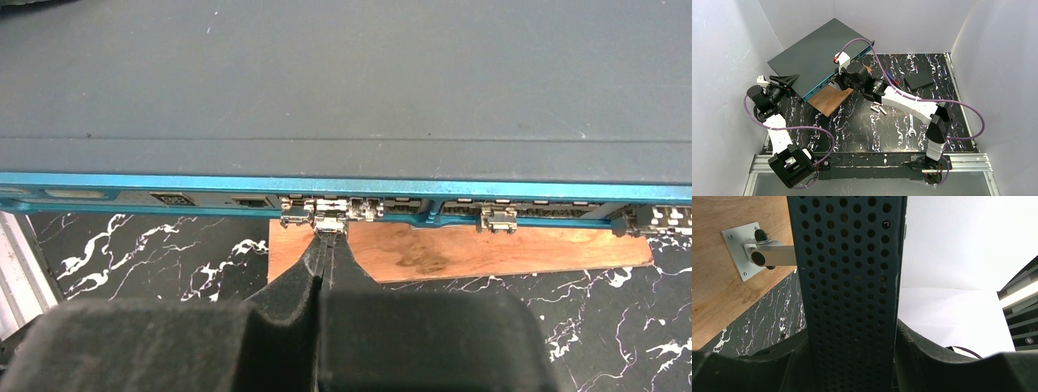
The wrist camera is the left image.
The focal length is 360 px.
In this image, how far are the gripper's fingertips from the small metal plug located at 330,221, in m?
0.012 meters
